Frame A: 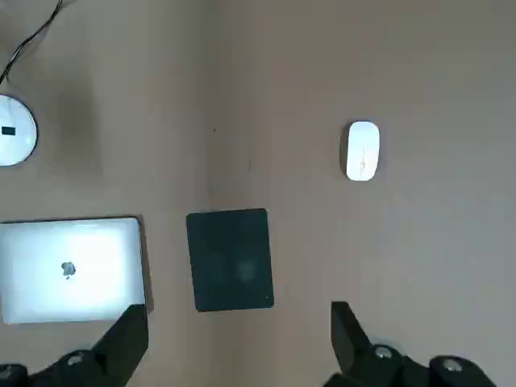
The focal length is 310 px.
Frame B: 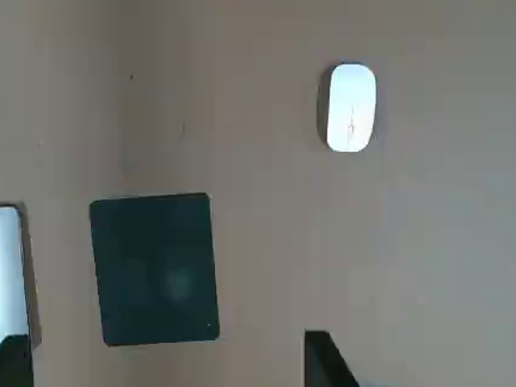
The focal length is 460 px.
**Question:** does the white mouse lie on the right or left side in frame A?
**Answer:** right

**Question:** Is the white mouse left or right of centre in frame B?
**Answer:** right

